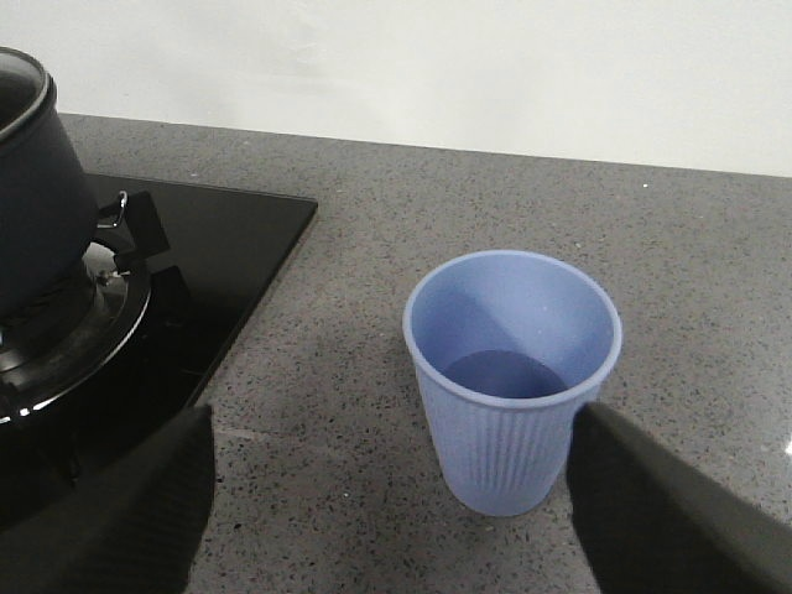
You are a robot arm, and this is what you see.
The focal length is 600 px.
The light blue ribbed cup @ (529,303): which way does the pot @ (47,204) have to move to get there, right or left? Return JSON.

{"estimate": "right"}

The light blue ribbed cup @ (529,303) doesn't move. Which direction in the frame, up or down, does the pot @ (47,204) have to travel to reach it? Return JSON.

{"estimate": "down"}

